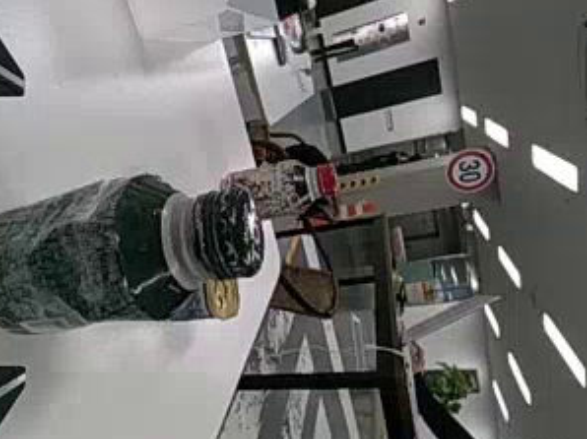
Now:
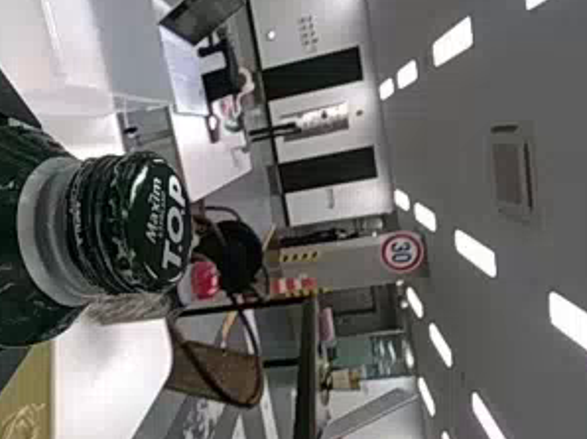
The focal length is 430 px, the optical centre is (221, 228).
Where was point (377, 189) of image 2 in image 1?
[441, 107]
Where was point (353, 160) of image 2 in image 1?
[414, 76]
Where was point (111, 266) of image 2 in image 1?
moved
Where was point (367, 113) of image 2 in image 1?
[430, 21]
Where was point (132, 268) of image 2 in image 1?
moved
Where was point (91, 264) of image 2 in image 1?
moved
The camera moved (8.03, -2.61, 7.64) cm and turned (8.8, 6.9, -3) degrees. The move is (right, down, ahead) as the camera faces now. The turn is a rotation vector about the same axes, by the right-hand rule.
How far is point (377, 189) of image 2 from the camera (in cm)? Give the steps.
Same point in image 1: (441, 107)
Lens distortion: small
With the camera's turn undone = (441, 107) rotated by (-8.8, -6.9, 3) degrees = (378, 190)
Parallax in x = 378 - 377 = 1 px, too small to triangulate
Depth by eye: about 813.8 cm
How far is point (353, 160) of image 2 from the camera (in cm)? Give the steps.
Same point in image 1: (414, 76)
Lens distortion: small
With the camera's turn undone = (414, 76) rotated by (-8.8, -6.9, 3) degrees = (354, 160)
Parallax in x = 354 - 353 = 1 px, too small to triangulate
Depth by eye: about 805.6 cm
